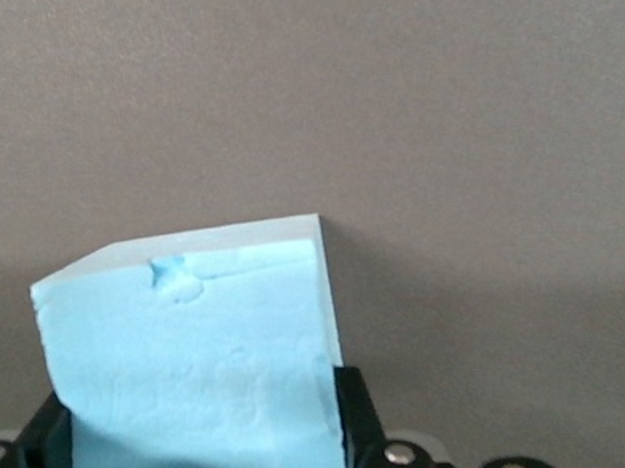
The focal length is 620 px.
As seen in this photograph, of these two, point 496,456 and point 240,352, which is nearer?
point 240,352

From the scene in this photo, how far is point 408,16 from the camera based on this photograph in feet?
0.571

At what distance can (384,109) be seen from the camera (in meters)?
0.177

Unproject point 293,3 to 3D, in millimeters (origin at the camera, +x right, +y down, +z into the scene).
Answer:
(-6, -66, 174)

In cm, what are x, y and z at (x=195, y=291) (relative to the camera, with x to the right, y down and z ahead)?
(-2.4, 1.2, 12.6)

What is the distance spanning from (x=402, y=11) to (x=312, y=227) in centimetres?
6.9

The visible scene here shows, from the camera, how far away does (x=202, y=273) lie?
12.6 centimetres

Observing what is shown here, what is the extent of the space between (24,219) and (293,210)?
0.271 ft

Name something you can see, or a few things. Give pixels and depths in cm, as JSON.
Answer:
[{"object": "blue block", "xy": [197, 393], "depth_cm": 13.0}]

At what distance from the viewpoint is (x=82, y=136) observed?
0.179 metres

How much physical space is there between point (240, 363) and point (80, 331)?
1.34 inches

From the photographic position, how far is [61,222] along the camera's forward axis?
0.182 metres

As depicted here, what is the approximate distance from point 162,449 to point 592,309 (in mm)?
124

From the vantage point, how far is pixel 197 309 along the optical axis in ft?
0.417

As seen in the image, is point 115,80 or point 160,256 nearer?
point 160,256

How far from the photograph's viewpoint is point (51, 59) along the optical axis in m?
0.176

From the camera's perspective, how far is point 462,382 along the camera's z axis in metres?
0.187
